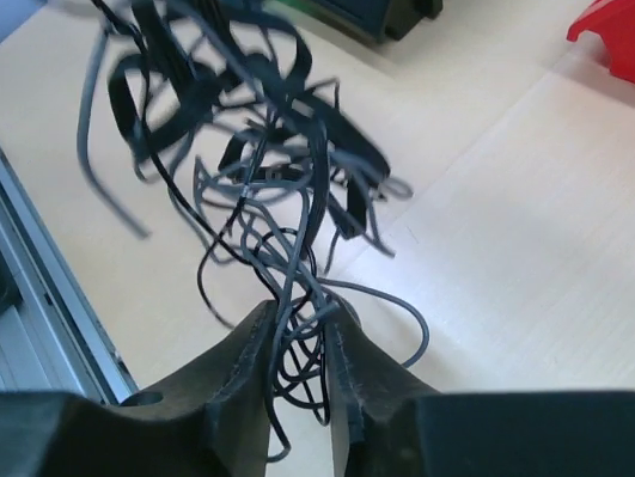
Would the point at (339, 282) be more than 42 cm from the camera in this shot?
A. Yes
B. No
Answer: B
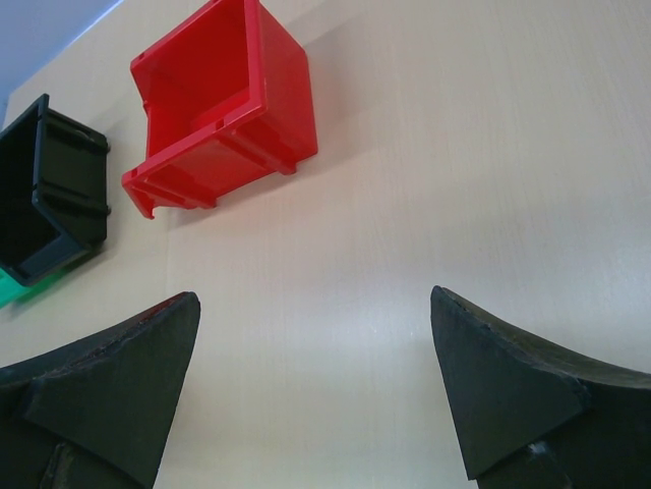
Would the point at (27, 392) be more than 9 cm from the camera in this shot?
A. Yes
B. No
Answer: B
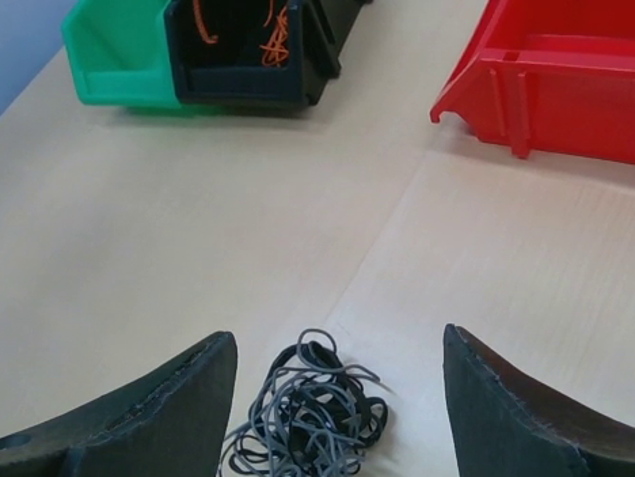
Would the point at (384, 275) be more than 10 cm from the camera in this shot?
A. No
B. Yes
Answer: B
